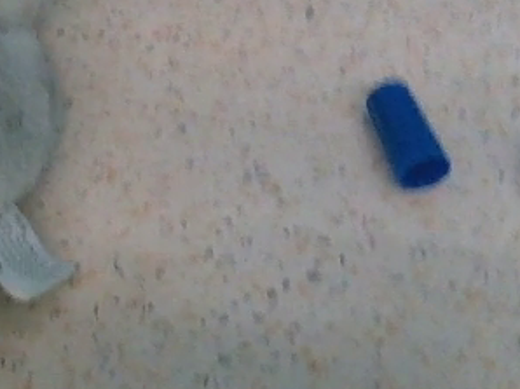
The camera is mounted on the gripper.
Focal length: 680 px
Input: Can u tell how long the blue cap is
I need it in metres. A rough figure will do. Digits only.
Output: 0.03
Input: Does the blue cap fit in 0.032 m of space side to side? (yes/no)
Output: Yes
